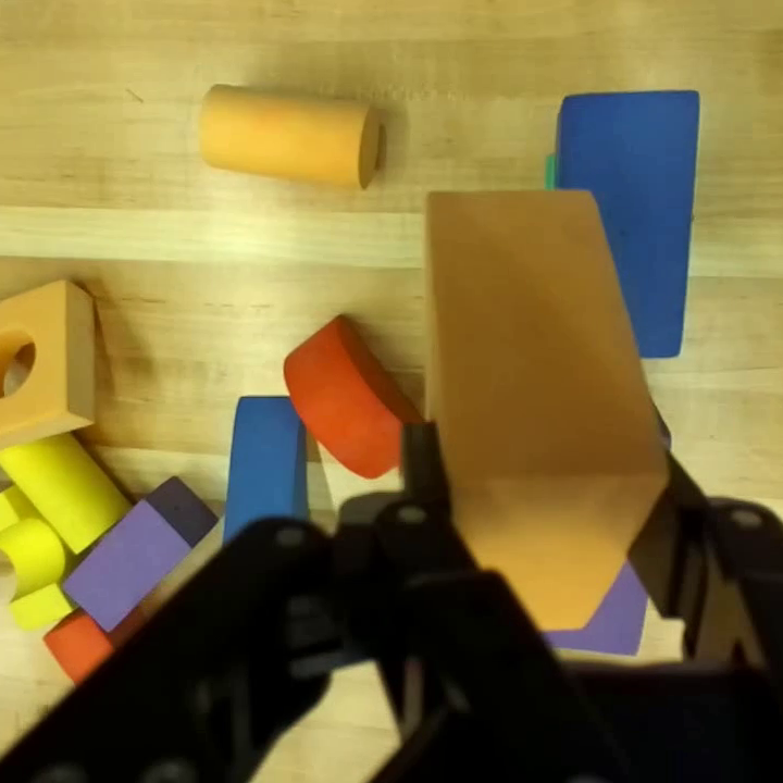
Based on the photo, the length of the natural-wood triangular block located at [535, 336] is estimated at 9 centimeters.
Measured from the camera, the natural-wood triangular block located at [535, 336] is 15 centimeters away.
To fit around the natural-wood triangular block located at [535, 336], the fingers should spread 4 centimeters.
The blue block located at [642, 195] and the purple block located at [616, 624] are 13 centimeters apart.
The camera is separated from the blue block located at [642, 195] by 22 centimeters.
